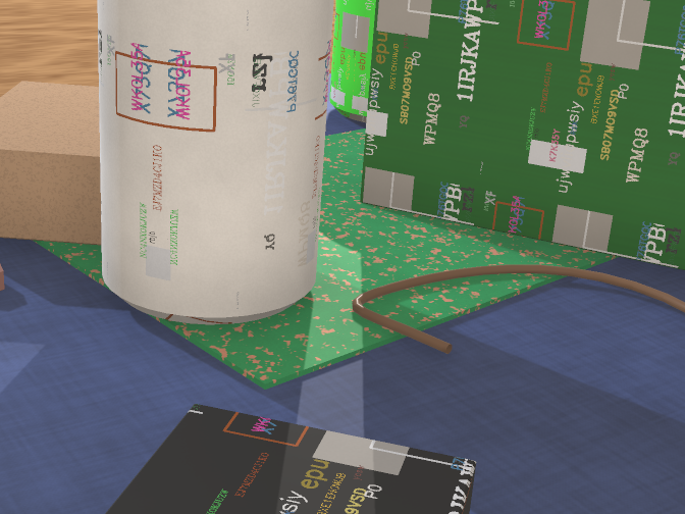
**How far is the box @ 25,167 from me, looking through this camera? Report lengths in cm.**
Looks like 48.0 cm.

**So how far is the point at 653,295 from the box @ 25,167? Report lengths in cm.**
It's about 28.4 cm.

**Going by depth from the camera, is the point at 81,44 the nearer one relative to the point at 619,130? Yes or no?**
No

**Estimate depth: the point at 356,458. Report lengths in cm.**
Estimated at 30.1 cm.

**Camera-to-point at 49,375 range? Report lengths in cm.**
Depth: 38.6 cm.

**The point at 81,44 from the point at 66,65, distance? Report lengths in cm.**
Around 2.5 cm.

**What's the depth to the point at 506,219? Report lengths in cm.**
I'd estimate 54.2 cm.

